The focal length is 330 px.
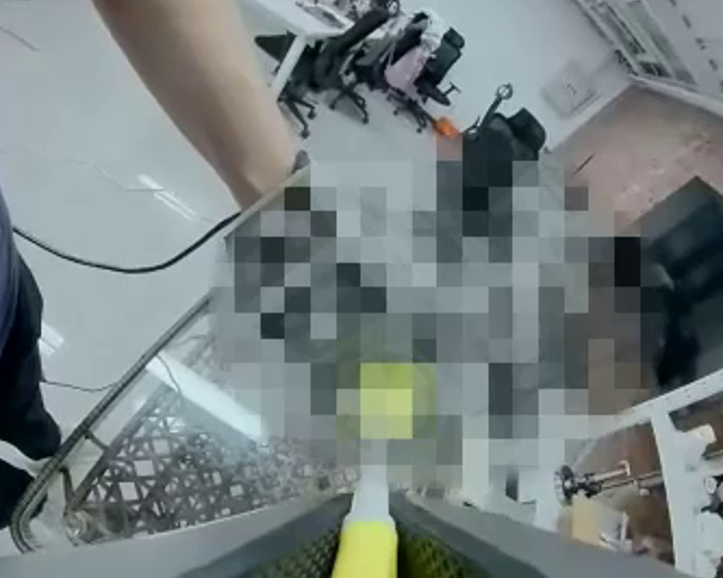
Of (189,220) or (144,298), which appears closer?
(144,298)

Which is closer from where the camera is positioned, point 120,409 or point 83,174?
point 120,409

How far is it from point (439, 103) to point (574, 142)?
5.778 ft

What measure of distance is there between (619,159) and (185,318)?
12.031 feet

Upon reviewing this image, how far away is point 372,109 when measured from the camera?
330.6 cm

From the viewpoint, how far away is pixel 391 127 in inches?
130.90

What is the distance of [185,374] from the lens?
45.6 cm

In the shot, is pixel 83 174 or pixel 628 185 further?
pixel 628 185

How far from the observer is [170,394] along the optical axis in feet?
1.409

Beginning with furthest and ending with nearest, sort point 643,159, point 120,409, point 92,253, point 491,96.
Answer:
point 491,96
point 643,159
point 92,253
point 120,409

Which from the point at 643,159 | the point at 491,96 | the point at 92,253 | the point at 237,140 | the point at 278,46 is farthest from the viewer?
the point at 491,96

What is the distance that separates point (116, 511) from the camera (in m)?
0.310

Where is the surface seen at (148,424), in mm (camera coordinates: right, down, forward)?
(-303, 184, 393)

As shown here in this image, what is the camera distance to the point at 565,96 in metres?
3.523

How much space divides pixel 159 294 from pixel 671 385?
1.997 m

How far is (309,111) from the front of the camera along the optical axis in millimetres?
2487

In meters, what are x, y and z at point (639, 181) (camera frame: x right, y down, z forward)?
(2.264, -0.952, 2.185)

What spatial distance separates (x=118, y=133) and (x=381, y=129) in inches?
91.47

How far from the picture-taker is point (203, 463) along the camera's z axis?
412mm

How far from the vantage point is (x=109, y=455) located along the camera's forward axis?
0.343 m

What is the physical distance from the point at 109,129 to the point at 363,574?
219.5 centimetres

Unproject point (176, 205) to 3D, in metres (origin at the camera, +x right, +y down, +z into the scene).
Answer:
(-0.908, -0.428, 1.510)

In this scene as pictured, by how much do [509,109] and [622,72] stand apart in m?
1.535
